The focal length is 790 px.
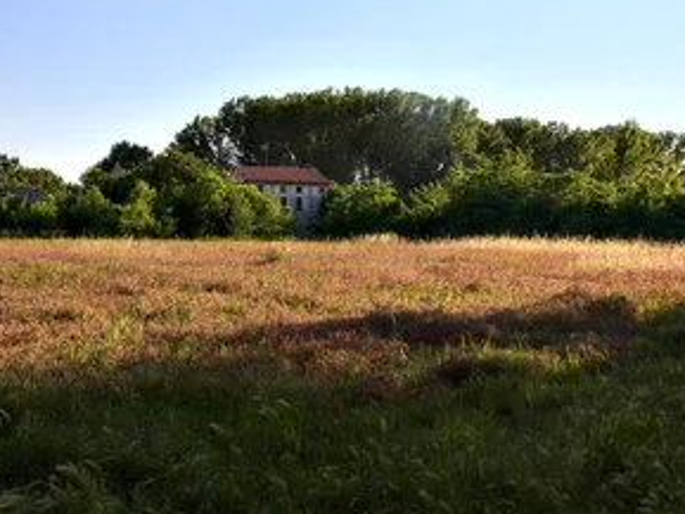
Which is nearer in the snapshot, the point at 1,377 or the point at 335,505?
the point at 335,505

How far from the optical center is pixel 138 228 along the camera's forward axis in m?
47.2

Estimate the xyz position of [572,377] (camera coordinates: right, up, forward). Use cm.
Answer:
(222, -116, 794)

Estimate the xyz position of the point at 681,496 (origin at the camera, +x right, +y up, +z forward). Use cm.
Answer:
(185, -131, 457)

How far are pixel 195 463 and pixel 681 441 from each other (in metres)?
3.30

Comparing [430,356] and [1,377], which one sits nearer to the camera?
[1,377]

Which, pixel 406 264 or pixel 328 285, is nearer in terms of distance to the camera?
pixel 328 285

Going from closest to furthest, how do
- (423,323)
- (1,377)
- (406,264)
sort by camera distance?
1. (1,377)
2. (423,323)
3. (406,264)

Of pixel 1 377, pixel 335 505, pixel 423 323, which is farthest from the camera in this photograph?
pixel 423 323

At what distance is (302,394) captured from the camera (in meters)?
6.82

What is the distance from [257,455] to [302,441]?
15.6 inches

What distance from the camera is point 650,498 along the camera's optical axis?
450 centimetres

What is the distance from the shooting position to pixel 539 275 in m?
18.7

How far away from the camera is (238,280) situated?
661 inches

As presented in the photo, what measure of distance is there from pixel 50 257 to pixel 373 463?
21843mm

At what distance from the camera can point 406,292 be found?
49.6ft

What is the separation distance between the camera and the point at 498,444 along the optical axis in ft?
18.4

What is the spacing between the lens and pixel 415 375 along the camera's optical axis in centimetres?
765

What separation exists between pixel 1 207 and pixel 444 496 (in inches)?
2114

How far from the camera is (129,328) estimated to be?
988 cm

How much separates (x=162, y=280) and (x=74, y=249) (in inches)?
525

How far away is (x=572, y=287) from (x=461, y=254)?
414 inches

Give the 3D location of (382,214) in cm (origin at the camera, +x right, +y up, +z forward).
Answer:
(279, 310, 5651)
